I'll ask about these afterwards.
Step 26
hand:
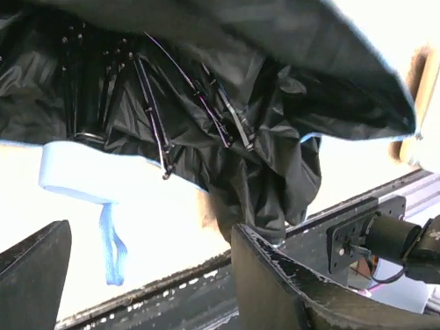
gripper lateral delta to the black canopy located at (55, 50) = 72 millimeters left.
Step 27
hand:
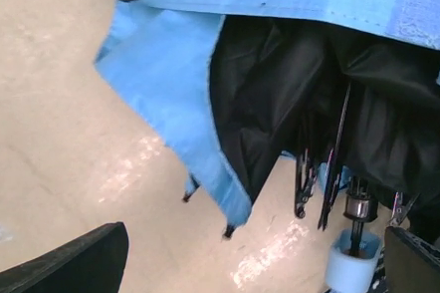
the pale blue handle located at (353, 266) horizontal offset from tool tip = 50 millimeters right.
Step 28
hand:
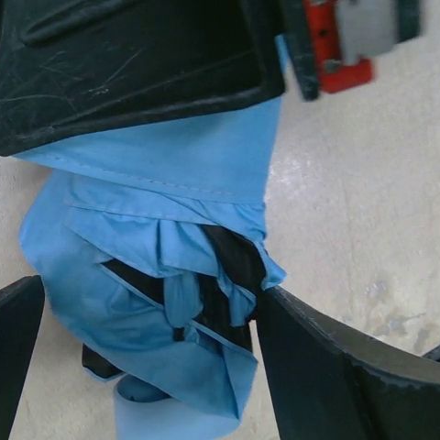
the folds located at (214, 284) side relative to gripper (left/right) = Right.
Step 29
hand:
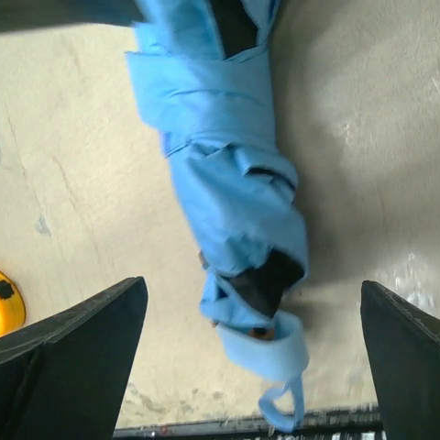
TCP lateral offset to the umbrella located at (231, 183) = 8 millimeters left.
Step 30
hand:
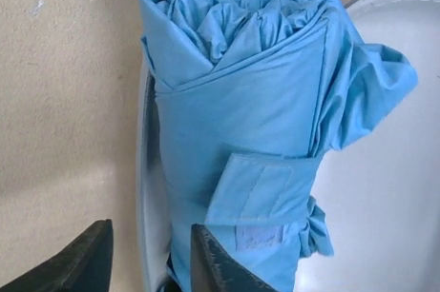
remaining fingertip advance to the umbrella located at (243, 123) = 20 millimeters.
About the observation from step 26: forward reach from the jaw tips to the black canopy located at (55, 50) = 156 millimeters.
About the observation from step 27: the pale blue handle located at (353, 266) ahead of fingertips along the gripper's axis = 36 millimeters.
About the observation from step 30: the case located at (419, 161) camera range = 262 millimeters.
